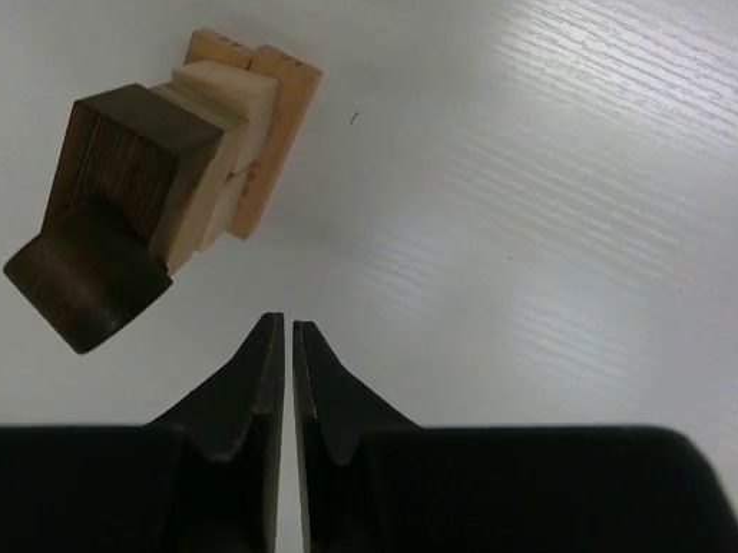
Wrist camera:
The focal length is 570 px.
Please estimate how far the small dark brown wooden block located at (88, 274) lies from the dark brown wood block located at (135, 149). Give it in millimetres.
Close to 32 millimetres.
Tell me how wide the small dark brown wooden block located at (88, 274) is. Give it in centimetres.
I'd put it at 3.1 centimetres.
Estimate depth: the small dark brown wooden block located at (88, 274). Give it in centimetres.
Roughly 13.4 centimetres.
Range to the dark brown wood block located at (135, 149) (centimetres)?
13.4 centimetres or so.
